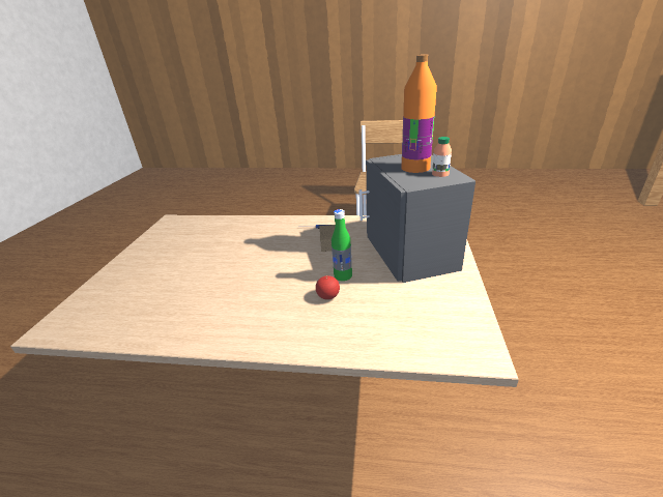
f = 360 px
Compute the depth of the bottle at x=441, y=157 in camera coordinates. (in m) 1.006 metres
Along the viewing direction, how far away is the spot at pixel x=388, y=413? (in m) 1.562 metres
Quick one: depth of the spot at pixel x=430, y=106? (in m) 0.982 metres
From the camera's point of view, how much farther is the spot at pixel x=2, y=340 than the spot at pixel x=434, y=261? (in m) 1.029 metres
